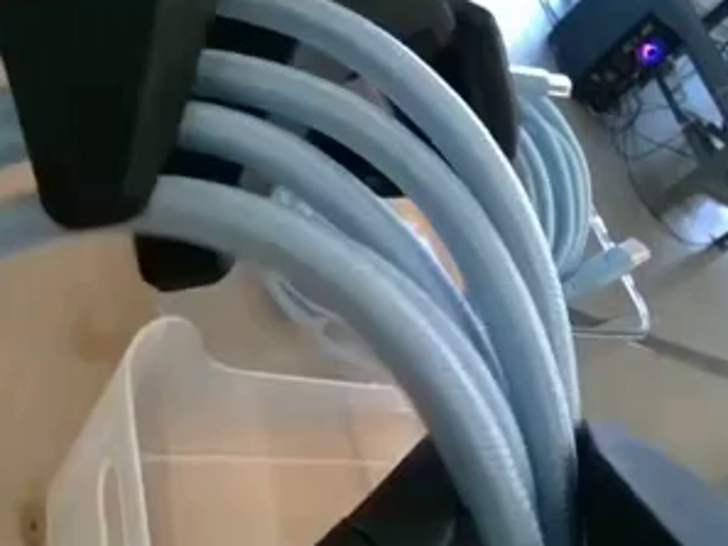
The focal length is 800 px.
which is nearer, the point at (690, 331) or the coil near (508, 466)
The coil near (508, 466) is the nearer one.
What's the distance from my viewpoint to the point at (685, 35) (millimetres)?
Its depth is about 3289 millimetres.
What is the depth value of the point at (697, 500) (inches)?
Roughly 3 inches from the viewpoint.
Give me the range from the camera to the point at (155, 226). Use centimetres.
10 centimetres.
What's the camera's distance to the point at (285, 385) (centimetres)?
The camera is 35 centimetres from the point at (285, 385).
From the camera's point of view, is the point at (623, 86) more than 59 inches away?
yes
